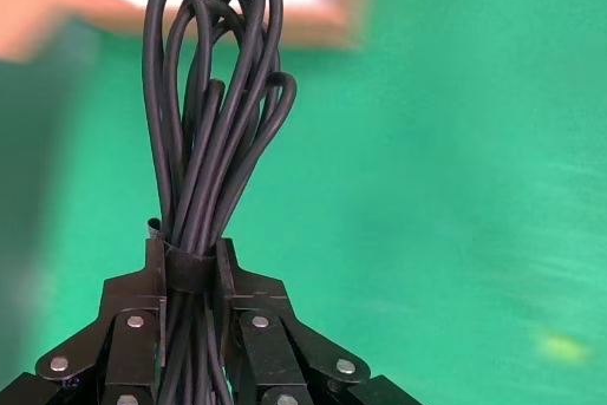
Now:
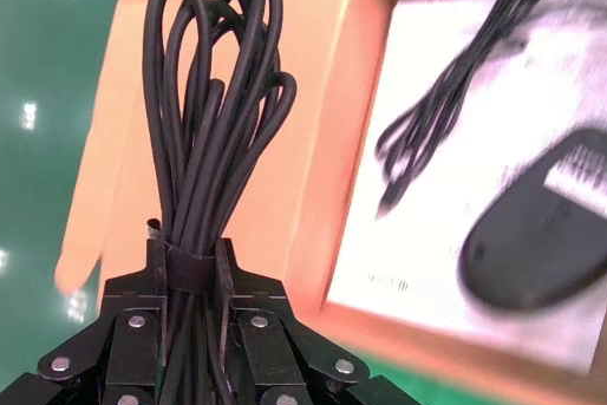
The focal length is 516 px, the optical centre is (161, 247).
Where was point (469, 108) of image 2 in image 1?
out of view
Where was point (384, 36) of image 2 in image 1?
out of view
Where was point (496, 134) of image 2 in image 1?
out of view
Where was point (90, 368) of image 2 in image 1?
on the gripper
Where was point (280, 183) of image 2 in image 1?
out of view
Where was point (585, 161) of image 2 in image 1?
out of view
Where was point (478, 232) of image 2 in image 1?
out of view
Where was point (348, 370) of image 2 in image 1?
on the gripper
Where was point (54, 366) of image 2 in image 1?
on the gripper
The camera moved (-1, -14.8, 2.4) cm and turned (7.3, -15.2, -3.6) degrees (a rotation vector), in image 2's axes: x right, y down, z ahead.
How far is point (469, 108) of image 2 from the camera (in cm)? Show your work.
In image 1: out of view, so can't triangulate
Depth by eye ≈ 29.8 cm
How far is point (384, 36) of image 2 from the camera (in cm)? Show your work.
In image 1: out of view, so can't triangulate
Depth by eye ≈ 33.8 cm
